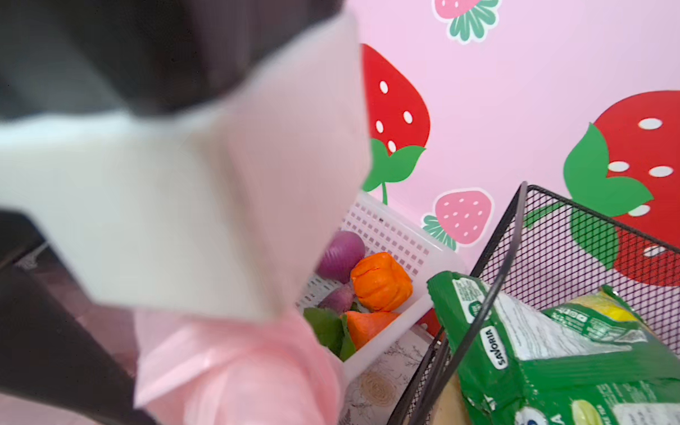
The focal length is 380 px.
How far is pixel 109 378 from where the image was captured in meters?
0.089

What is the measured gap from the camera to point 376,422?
1.199 feet

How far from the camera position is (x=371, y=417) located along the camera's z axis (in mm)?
368

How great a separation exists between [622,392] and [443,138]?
1.125ft

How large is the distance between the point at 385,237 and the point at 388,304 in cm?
9.6

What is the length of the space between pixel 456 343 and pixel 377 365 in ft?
0.776

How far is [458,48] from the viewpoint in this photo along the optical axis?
45.1cm

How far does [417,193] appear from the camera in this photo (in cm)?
51.0

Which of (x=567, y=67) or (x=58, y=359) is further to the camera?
(x=567, y=67)

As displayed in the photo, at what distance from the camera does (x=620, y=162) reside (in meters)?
0.387

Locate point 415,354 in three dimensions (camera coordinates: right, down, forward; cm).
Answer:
(9.0, 16.3, 46.5)

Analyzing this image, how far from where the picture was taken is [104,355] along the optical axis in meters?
0.088

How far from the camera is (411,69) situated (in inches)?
19.11

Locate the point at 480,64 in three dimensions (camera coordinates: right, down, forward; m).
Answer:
(0.154, -0.153, 0.441)

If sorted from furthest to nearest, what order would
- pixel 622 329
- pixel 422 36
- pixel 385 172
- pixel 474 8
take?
pixel 385 172 → pixel 422 36 → pixel 474 8 → pixel 622 329

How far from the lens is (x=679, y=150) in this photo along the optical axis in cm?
36.3

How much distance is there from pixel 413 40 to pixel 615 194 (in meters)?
0.268

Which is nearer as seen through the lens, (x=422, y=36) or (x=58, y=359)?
(x=58, y=359)

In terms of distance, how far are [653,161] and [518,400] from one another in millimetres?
311

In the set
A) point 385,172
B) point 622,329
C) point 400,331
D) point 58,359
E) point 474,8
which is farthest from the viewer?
point 385,172

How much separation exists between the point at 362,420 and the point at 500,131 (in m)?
0.325

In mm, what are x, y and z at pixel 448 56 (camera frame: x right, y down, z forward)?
(123, -169, 458)
